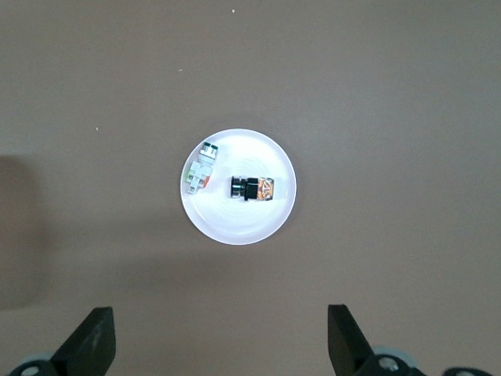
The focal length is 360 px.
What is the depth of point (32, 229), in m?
0.60
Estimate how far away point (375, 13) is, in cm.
58.3
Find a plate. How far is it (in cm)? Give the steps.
Pixel: (228, 220)
Edges: (237, 128), (237, 244)
Size in pixels = 244 - 128 = 116 px
Real size ≈ 18.5 cm
Depth = focal length · real size / size in pixels = 360 · 18.5 / 116 = 57.4 cm
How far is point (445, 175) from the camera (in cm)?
58.8
